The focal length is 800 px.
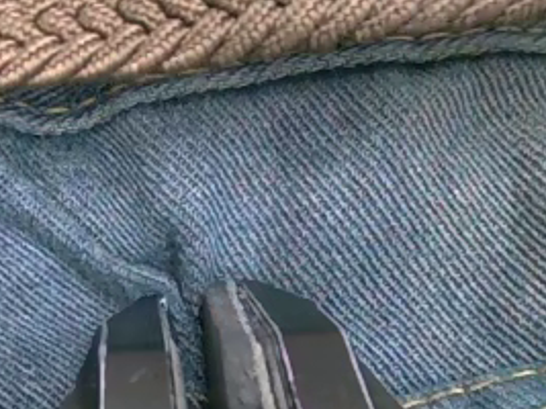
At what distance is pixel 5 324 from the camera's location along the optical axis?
0.304 ft

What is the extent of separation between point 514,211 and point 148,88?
1.88 inches

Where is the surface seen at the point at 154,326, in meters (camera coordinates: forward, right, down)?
(0.085, -0.013, 0.013)

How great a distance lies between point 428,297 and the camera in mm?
102

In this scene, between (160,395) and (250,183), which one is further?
(250,183)

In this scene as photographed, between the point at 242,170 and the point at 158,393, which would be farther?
the point at 242,170

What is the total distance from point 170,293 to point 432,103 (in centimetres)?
4.2

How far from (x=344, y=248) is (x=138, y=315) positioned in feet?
0.095

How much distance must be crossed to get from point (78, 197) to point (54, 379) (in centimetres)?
2.3

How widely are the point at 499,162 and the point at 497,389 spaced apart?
28 mm

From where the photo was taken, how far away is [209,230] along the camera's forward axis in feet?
0.332

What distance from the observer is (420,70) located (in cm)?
11.0

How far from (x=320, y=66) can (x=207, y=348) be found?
0.038 m

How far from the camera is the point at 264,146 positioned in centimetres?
10.5

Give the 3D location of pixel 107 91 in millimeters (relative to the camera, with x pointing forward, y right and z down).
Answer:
(101, -21, -14)

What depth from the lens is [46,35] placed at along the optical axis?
0.094 meters

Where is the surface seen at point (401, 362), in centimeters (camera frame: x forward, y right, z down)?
(10.0, 1.5, 1.9)

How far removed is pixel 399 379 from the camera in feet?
0.325

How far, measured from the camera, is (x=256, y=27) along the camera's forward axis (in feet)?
0.319

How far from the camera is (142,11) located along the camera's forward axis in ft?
0.316

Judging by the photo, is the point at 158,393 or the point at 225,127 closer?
the point at 158,393
